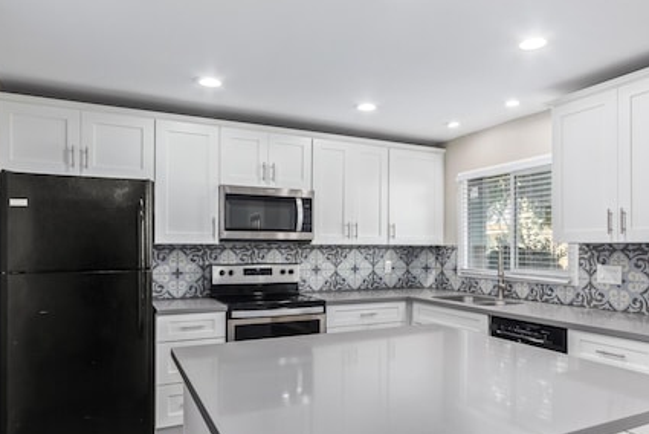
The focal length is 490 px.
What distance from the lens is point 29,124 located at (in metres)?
3.27

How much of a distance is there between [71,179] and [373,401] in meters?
2.46

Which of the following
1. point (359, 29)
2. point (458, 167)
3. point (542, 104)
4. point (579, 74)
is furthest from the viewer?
point (458, 167)

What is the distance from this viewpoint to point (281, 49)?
2664 millimetres

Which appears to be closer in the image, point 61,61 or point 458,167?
point 61,61

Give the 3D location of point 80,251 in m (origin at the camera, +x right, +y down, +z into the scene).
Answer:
(-1.41, 0.21, 2.93)

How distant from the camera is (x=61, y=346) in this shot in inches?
113

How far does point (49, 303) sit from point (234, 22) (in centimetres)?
186

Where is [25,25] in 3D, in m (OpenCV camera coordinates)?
(-1.40, -0.90, 2.46)

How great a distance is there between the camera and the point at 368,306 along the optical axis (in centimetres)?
395

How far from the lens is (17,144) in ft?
10.6

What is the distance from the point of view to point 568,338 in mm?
2646

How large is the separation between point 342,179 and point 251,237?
977 mm

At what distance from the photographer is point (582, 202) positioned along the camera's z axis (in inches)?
113

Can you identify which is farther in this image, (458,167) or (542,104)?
(458,167)

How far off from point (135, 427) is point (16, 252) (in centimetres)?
123

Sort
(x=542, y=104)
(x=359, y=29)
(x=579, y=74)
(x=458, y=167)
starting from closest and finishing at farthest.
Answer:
(x=359, y=29) → (x=579, y=74) → (x=542, y=104) → (x=458, y=167)

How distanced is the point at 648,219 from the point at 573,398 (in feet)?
5.87

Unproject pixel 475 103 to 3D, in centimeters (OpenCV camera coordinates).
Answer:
(109, -81, 347)

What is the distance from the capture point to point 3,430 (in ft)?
8.92

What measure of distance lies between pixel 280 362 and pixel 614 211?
2.17 m

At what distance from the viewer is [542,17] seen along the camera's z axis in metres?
2.19

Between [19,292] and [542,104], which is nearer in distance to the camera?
[19,292]
